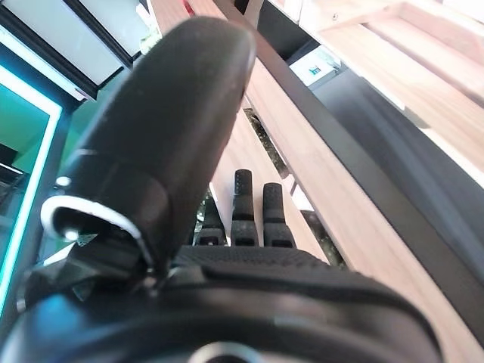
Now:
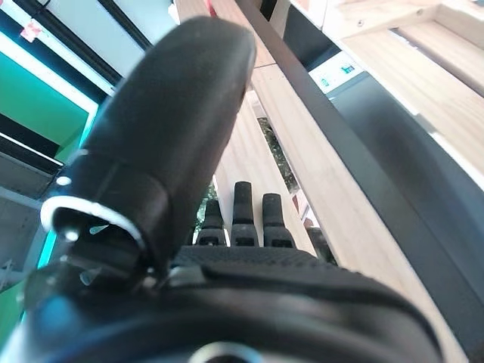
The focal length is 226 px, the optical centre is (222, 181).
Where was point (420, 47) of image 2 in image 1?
[390, 40]
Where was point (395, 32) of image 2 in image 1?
[366, 27]
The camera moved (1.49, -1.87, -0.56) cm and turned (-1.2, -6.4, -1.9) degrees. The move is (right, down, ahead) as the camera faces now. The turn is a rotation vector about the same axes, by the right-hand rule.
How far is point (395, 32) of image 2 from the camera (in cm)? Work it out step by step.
In image 1: (366, 27)
Lens distortion: small
With the camera's turn undone = (366, 27) rotated by (1.2, 6.4, 1.9) degrees = (413, 12)
Shift in y = 12 - 32 = -20 px
Pixels from centre = 12 - 181 = -169 px
Depth = (focal length * move down - pixels from centre * move ahead) / shift = (226 * (-1.87) - (-169) * (-0.56)) / (-20) = (-422.62 - 94.64) / (-20) = -517.26 / (-20) = 25.9 cm
